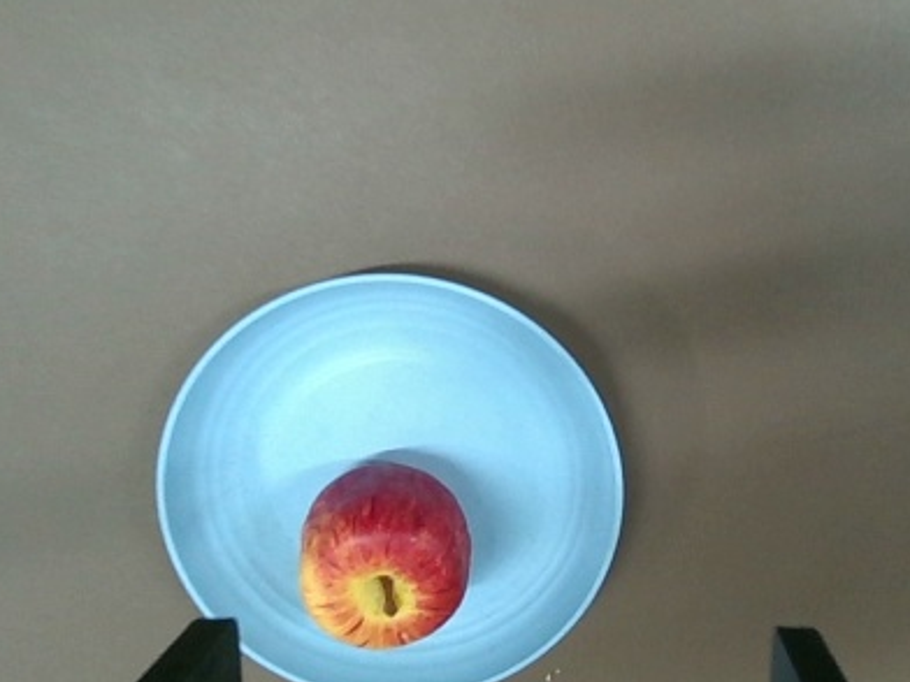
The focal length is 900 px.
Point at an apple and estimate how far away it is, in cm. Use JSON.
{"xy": [384, 543], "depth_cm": 34.9}
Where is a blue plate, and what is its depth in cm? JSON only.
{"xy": [414, 369], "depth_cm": 39.2}
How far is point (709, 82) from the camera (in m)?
0.38
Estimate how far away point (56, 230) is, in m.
0.38
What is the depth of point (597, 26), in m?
0.37
